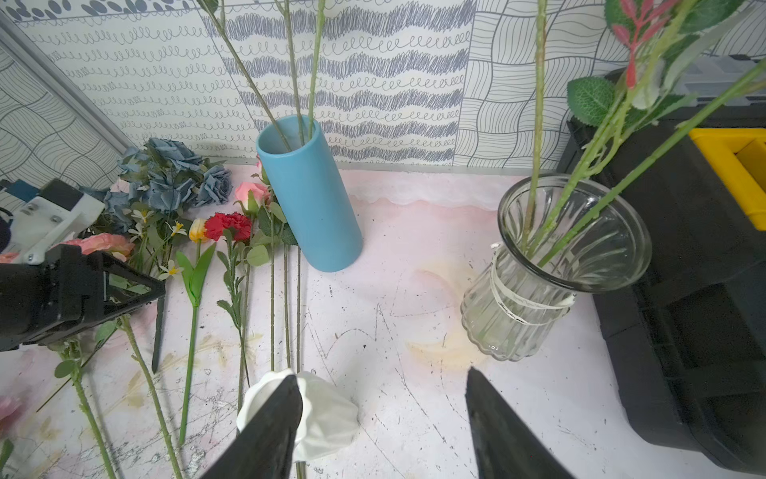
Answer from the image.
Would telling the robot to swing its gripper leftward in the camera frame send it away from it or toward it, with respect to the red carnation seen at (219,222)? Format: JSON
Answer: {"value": "toward it"}
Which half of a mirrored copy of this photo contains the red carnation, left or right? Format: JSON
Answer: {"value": "right"}
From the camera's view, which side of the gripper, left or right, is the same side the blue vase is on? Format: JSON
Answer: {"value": "left"}
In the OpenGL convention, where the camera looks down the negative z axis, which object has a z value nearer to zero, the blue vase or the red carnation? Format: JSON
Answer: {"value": "the blue vase"}
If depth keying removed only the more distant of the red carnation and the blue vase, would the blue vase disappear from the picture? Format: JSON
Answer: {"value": "no"}
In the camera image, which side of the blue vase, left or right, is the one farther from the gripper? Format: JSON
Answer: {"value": "left"}
